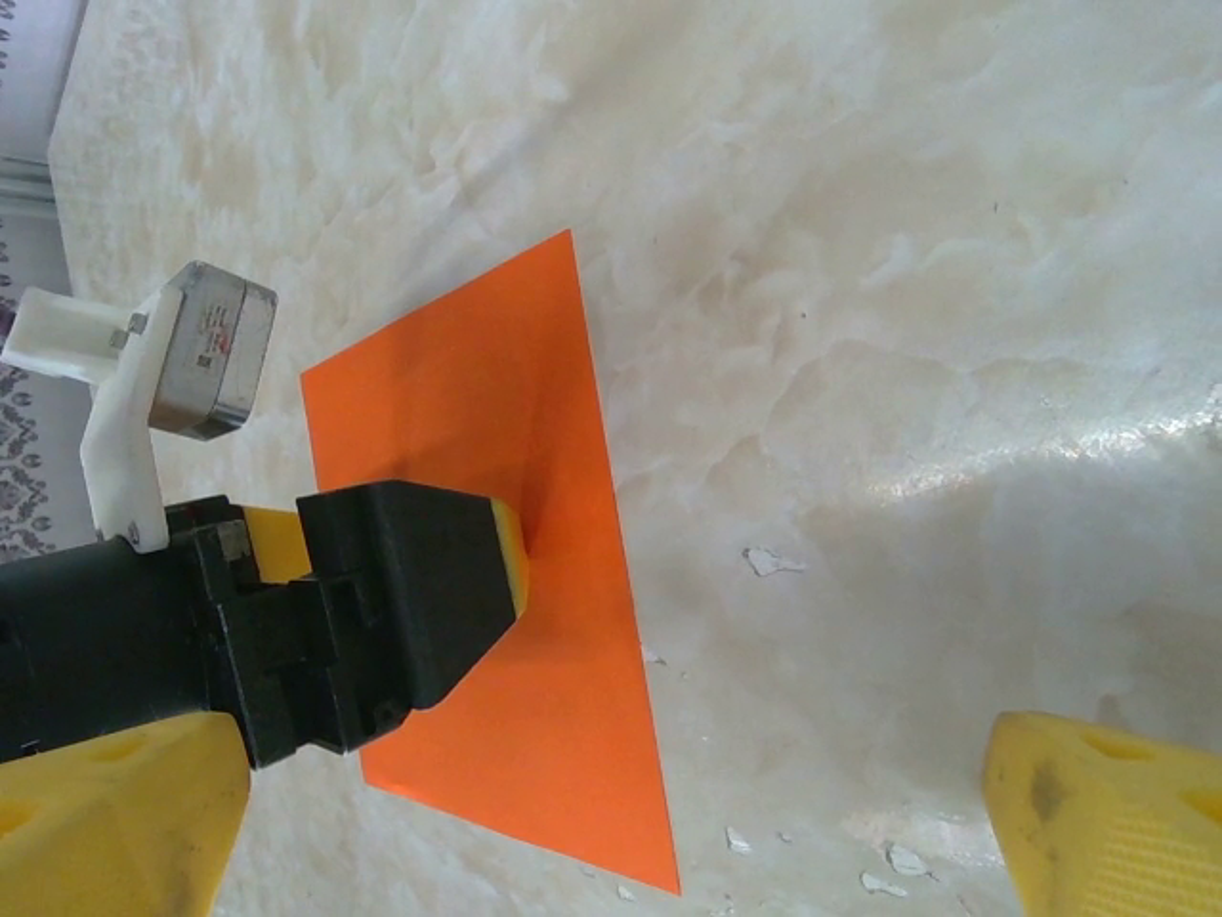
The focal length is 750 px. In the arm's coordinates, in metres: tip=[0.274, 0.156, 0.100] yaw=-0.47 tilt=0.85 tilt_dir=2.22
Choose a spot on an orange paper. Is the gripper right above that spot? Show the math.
Orange paper: pixel (468, 396)
Where the gripper would land: (926, 598)
Offset right in the picture ≈ -0.160 m
Offset up in the picture ≈ 0.040 m
Picture right, in the arm's axes = (cos(yaw), sin(yaw)) = (cos(-0.47), sin(-0.47)) = (0.892, -0.453)
Picture up, in the arm's axes = (-sin(yaw), cos(yaw)) = (0.453, 0.892)
Move = offset right × picture right + offset up × picture up = -0.160 × (0.892, -0.453) + 0.040 × (0.453, 0.892) = (-0.125, 0.108) m
New position = tip + move = (0.274, 0.156) + (-0.125, 0.108) = (0.149, 0.264) m
Length of the move = √((-0.125)² + 0.108²) = 0.165 m
Lined up (within 0.02 m)? 0.165 ≥ 0.02, so no
